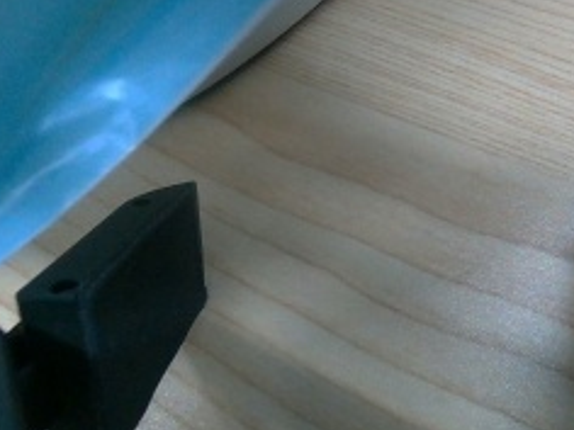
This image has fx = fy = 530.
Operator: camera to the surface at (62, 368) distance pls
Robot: Around 2.7 in.
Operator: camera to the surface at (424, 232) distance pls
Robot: Around 4.1 in.
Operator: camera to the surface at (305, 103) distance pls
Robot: Around 4.8 in.
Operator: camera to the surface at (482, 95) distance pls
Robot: Around 4.6 in.
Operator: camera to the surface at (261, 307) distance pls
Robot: Around 4.1 in.
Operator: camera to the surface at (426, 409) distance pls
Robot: Around 3.6 in.
